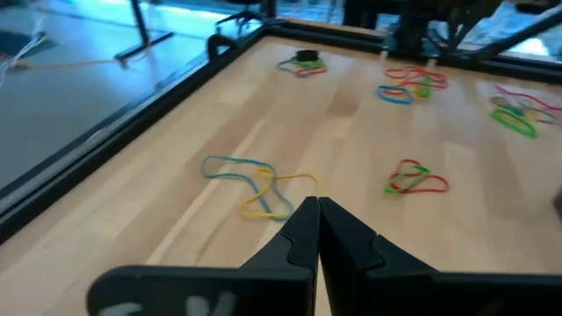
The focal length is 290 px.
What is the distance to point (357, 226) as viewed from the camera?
0.261 feet

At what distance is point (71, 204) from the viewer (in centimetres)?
32.4

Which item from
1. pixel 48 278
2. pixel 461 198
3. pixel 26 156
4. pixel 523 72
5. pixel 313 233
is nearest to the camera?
pixel 313 233

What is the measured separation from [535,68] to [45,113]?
9.092 feet

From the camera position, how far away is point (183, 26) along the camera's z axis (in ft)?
11.829

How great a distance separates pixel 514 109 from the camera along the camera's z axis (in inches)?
20.39

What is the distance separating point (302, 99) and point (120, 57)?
299.6cm

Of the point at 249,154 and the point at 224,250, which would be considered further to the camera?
the point at 249,154

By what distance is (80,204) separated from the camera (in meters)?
0.324

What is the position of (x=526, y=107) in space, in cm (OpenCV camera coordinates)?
(45.3, -10.0, 52.4)

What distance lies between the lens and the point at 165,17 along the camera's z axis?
3.830 meters

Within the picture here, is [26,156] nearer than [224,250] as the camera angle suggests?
No

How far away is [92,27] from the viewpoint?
3.468 metres

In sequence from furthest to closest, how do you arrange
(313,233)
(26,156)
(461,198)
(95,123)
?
(95,123) > (26,156) > (461,198) > (313,233)

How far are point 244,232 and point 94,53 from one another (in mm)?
3445

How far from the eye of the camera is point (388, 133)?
1.472ft

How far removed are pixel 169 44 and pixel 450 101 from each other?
3.321m

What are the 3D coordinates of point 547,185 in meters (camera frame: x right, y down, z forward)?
(0.352, 0.033, 0.375)

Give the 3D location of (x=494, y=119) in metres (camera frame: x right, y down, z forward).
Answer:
(0.367, -0.072, 0.489)

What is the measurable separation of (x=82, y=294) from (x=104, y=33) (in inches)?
157.24

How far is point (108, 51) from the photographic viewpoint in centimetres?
296.1

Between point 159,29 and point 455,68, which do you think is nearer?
point 455,68

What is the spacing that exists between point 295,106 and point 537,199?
1.193 feet
